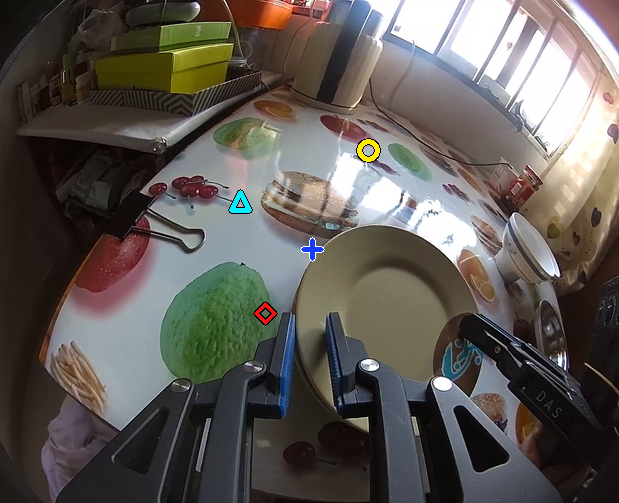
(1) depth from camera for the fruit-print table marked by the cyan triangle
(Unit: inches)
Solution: 7.9 inches
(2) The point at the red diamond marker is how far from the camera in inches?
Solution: 6.0 inches
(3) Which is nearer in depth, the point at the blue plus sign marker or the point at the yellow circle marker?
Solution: the point at the blue plus sign marker
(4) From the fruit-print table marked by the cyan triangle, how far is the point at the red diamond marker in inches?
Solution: 4.1 inches
